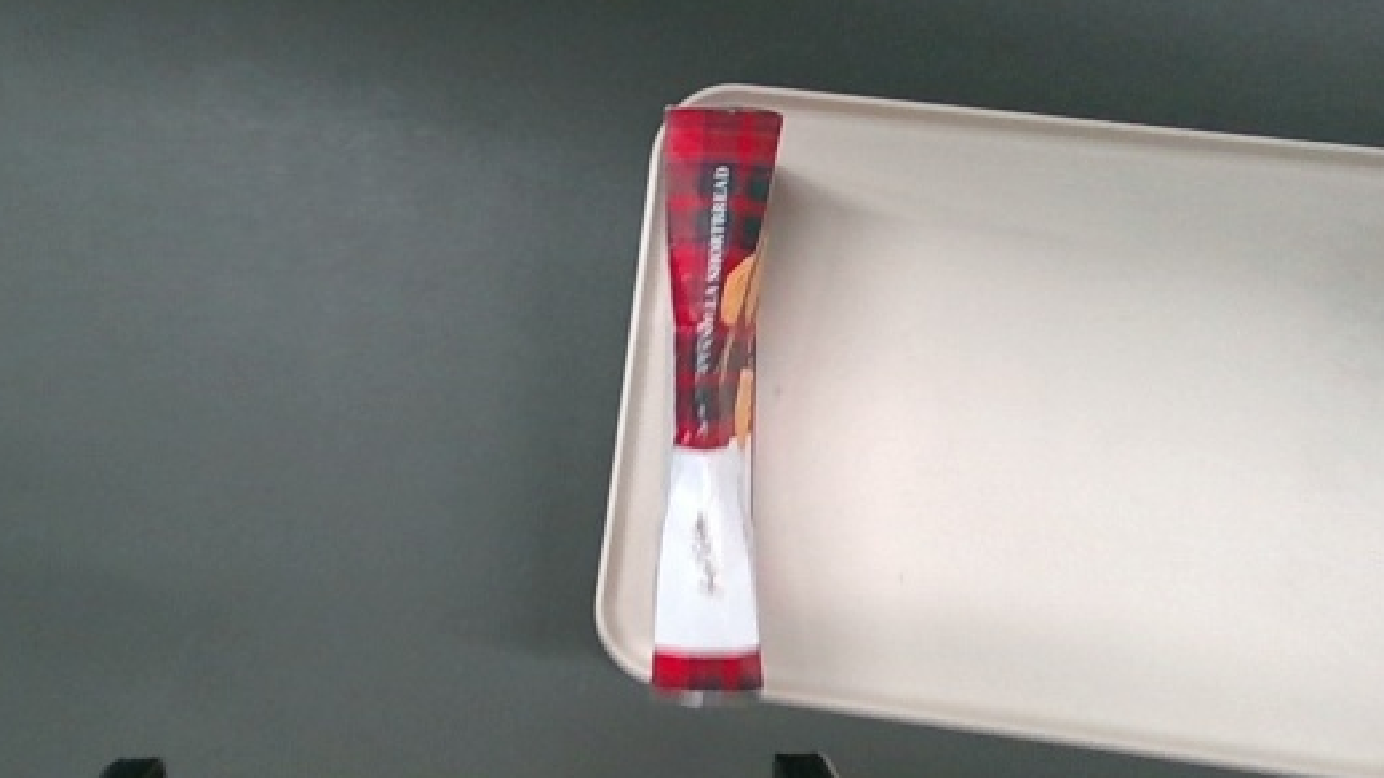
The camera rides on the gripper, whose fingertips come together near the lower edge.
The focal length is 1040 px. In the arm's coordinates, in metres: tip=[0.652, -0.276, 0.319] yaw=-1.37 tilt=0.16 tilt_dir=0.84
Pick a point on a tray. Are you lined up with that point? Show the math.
Tray: at (1070, 445)
Going straight down, the gripper lands at: (576, 521)
Offset right in the picture: about 0.214 m
Offset up in the picture: about 0.033 m
Picture right, in the arm's axes = (cos(yaw), sin(yaw)) = (cos(-1.37), sin(-1.37)) = (0.199, -0.980)
Picture up, in the arm's axes = (-sin(yaw), cos(yaw)) = (0.980, 0.199)
Move = offset right * picture right + offset up * picture up = 0.214 * (0.199, -0.980) + 0.033 * (0.980, 0.199) = (0.075, -0.203) m
New position = tip + move = (0.652, -0.276) + (0.075, -0.203) = (0.727, -0.479) m
Distance to move = sqrt(0.075^2 + (-0.203)^2) = 0.216 m
Lined up (within 0.02 m)? 0.216 >= 0.02, so no
